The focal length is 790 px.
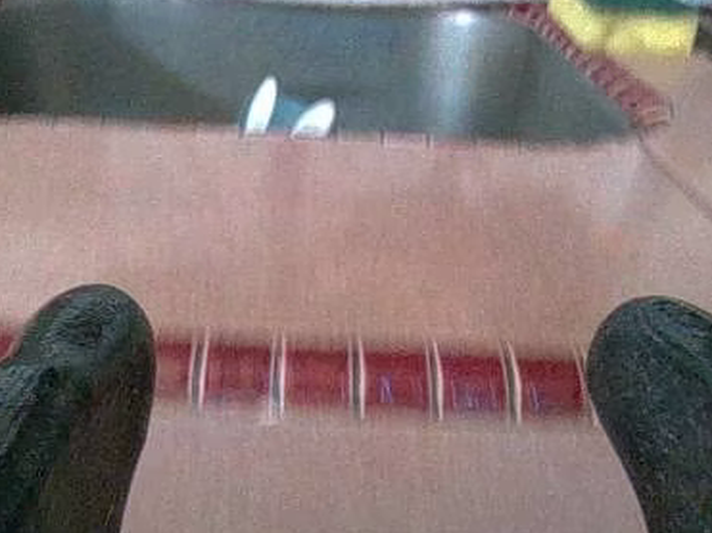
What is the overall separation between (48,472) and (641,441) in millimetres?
67

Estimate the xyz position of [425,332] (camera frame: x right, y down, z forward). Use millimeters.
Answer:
(18, 18, 208)

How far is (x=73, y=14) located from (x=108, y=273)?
1.438ft

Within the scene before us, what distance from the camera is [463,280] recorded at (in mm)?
231

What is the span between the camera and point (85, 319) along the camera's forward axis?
0.090 m

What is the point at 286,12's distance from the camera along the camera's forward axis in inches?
23.75

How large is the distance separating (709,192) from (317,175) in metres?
0.149

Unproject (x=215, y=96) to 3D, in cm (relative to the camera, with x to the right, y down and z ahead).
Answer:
(-11.5, -14.0, 63.4)

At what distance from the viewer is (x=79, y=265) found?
0.729ft

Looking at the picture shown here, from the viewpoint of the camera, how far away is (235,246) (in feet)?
0.783

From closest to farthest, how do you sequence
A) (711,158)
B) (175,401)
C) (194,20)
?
(175,401) < (711,158) < (194,20)

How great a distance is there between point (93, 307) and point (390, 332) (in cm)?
12.1

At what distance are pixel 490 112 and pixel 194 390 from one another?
47.0 cm

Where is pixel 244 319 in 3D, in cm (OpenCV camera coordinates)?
(-3.0, 1.4, 20.6)

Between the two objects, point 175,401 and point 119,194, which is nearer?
point 175,401

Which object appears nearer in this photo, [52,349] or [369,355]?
[52,349]

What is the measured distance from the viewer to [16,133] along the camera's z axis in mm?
303

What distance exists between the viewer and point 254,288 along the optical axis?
0.219 meters

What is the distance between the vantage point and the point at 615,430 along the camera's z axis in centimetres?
10.1

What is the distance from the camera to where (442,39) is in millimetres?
612

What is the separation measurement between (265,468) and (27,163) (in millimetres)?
157

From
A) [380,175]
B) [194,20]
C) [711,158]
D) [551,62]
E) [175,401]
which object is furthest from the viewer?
[194,20]
